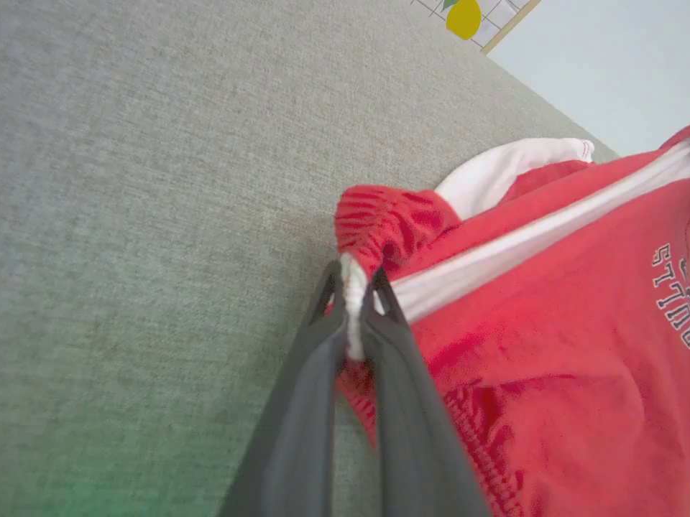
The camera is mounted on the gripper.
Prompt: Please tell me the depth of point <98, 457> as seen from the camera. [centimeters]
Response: 8.3 cm

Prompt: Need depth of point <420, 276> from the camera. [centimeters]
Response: 13.1 cm

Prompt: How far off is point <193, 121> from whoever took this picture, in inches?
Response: 4.8 in

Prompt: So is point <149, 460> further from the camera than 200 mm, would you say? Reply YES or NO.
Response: NO

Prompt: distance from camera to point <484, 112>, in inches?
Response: 9.4 in

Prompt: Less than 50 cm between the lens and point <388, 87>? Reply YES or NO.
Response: YES

